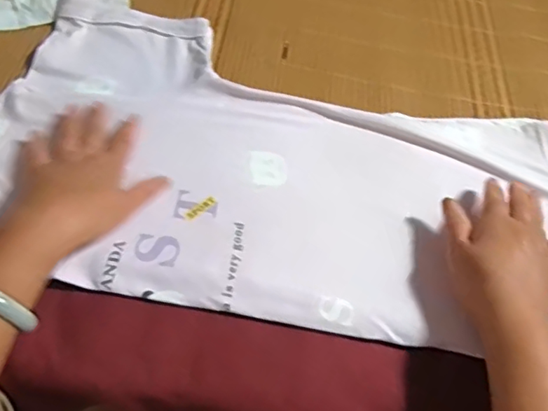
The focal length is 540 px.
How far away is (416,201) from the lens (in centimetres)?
55.5

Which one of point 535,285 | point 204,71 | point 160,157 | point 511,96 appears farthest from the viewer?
point 511,96

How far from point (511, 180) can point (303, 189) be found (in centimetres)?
21.2

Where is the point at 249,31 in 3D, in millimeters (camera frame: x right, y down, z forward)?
(-31, -222, 664)

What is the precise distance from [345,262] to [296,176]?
0.328 ft

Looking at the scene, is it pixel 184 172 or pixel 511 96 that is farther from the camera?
pixel 511 96

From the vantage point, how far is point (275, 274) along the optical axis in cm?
48.5

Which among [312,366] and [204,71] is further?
[204,71]

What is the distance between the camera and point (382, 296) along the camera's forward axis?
0.50m

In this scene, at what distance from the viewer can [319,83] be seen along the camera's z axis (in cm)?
63.1

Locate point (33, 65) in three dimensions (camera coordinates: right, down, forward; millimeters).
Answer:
(-269, -156, 570)

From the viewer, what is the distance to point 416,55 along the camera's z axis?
0.69 meters

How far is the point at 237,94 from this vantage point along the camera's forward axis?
587mm

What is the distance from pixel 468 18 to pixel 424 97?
18.1 cm

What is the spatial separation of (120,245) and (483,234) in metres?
0.32

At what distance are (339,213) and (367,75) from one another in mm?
210

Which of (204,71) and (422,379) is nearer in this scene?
(422,379)

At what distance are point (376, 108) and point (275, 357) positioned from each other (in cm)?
30.7

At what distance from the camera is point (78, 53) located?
0.59 m

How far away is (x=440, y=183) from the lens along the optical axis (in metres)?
0.57

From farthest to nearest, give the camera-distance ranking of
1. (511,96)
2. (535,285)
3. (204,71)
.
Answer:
(511,96) > (204,71) > (535,285)

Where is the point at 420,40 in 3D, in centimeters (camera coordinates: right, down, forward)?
(19.2, -21.9, 70.5)

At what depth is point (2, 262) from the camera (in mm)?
387
